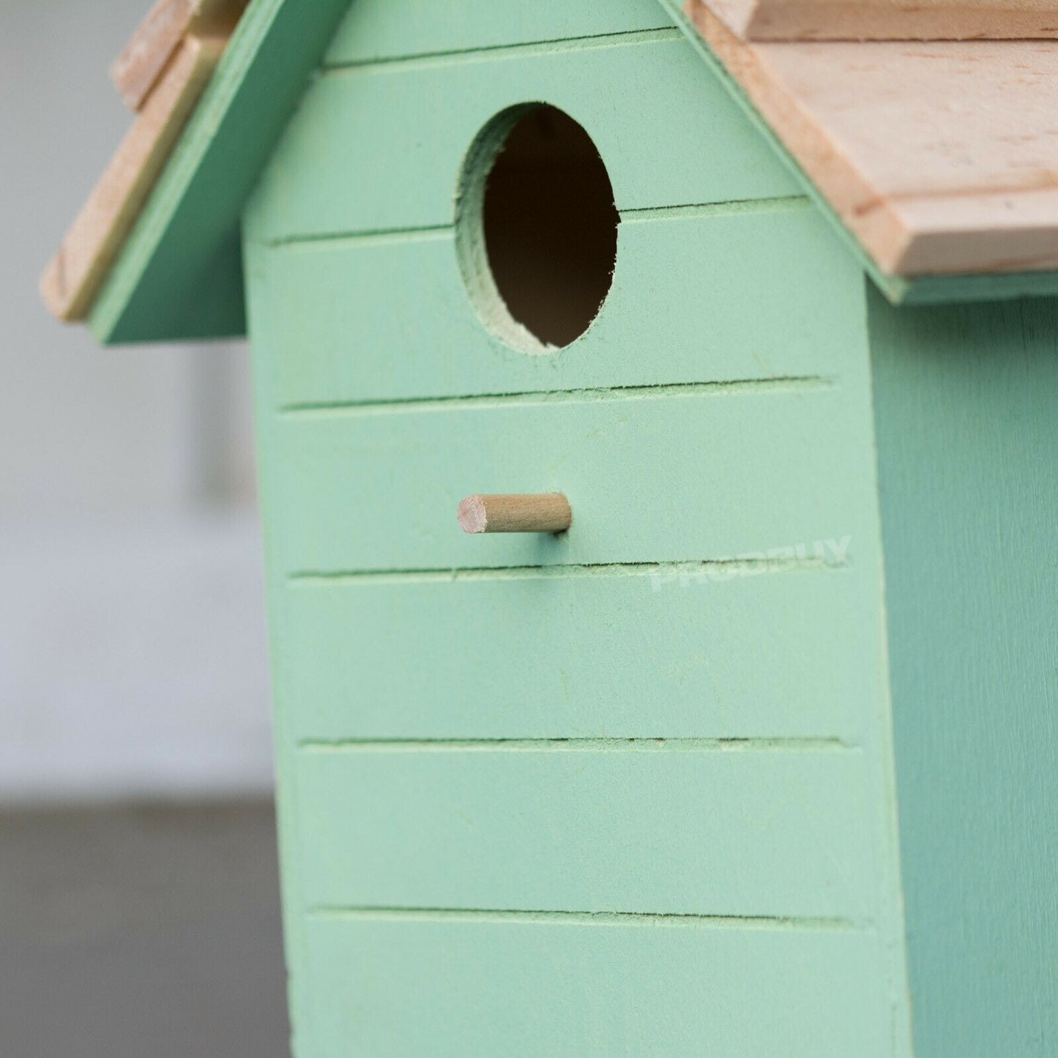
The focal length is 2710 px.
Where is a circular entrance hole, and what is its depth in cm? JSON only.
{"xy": [537, 226], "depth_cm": 50.7}
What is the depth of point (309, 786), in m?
0.448
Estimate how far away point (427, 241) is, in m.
0.432
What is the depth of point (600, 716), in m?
0.419
